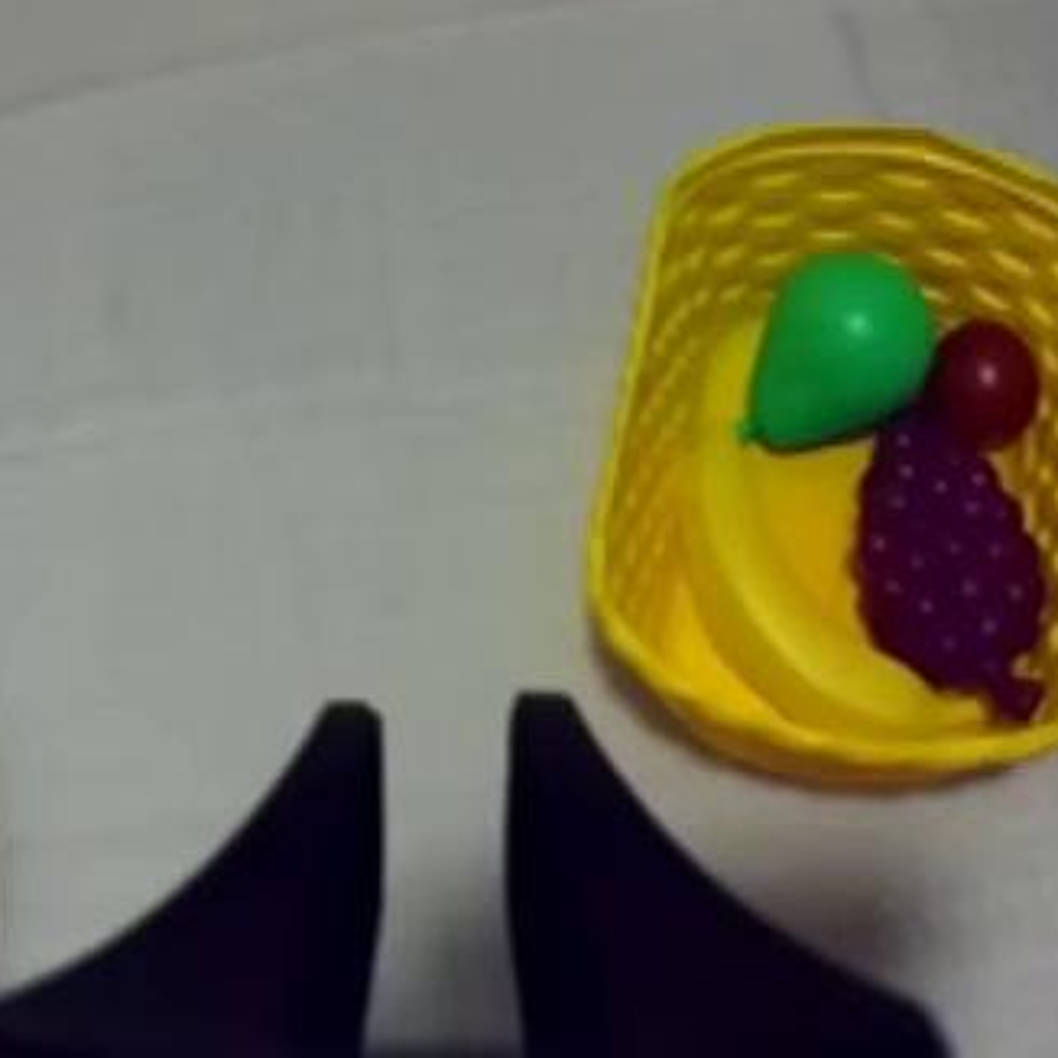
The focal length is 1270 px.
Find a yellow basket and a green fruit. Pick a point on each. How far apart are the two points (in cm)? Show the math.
Yellow basket: pixel (1014, 251), depth: about 44.0 cm
Green fruit: pixel (848, 345), depth: about 44.1 cm
Offset across the image: about 7.6 cm
Depth offset = 44.1 - 44.0 = 0.1 cm
Total distance = sqrt(offset across the image^2 + depth offset^2) = sqrt(7.6^2 + 0.1^2) = 7.6 cm
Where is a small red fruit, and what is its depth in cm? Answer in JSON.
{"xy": [984, 381], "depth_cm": 43.9}
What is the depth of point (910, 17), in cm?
57.6
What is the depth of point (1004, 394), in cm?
43.8
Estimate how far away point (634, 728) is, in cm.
43.6
